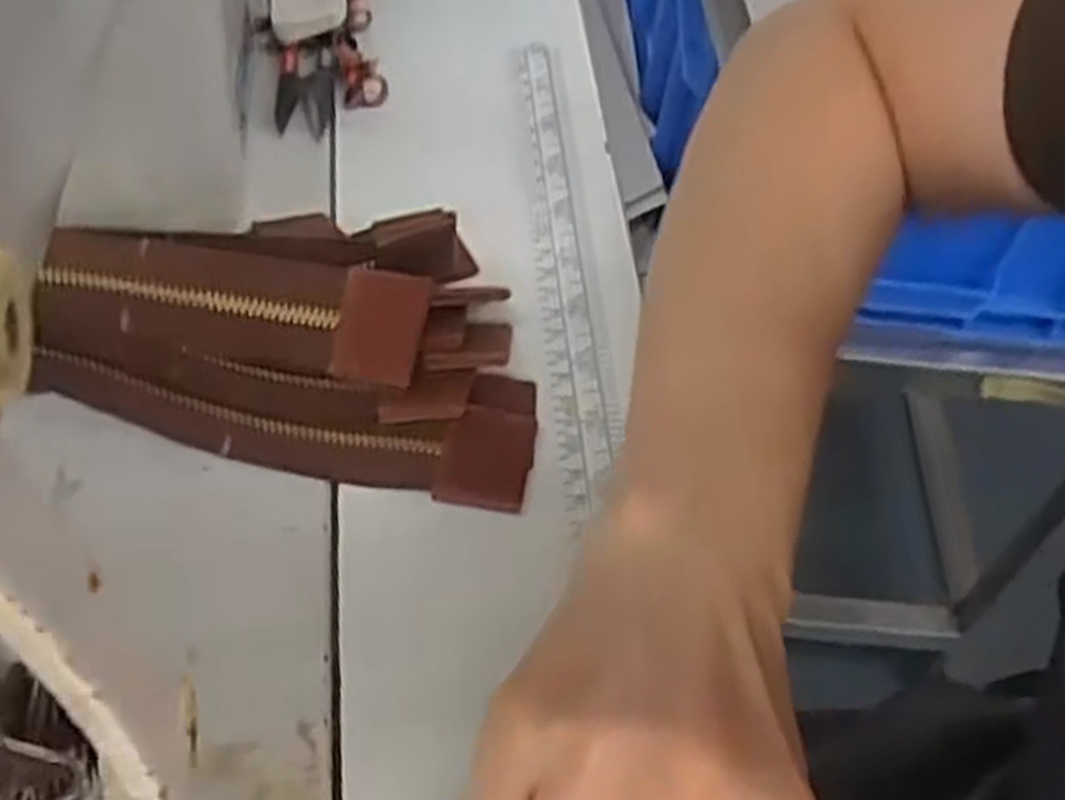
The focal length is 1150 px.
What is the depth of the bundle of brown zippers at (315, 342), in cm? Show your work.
Opposite edges: (34, 297), (536, 390)
Physical span ≈ 15.5 cm
Span in the image = √((536 − 34)² + (390 − 297)²) = 511 px
Depth = focal length × physical span ÷ span in the image = 1150 × 15.5 ÷ 511 = 34.9 cm
